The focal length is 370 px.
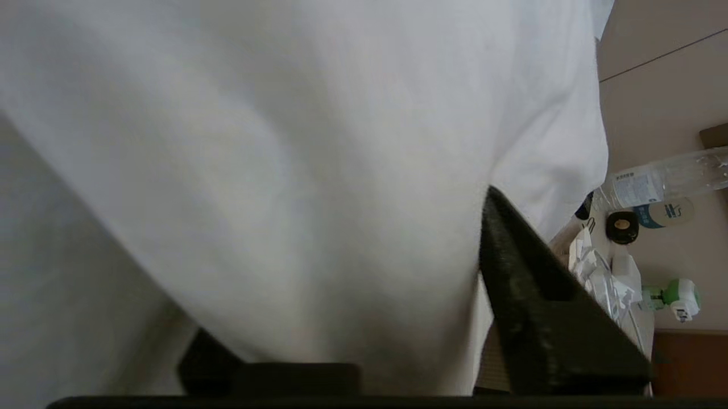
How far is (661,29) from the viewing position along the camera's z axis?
55.2 centimetres

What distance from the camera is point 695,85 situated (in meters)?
0.57

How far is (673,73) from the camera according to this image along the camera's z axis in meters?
0.57

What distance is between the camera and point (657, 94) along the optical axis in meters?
0.60

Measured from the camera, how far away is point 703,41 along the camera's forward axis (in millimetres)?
536

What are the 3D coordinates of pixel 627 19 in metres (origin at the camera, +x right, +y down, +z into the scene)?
(0.404, -0.289, 0.564)

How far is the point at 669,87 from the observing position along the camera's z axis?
58.8 cm

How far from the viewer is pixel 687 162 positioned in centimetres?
62.9

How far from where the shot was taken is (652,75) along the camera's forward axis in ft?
1.93

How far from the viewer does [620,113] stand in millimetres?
643
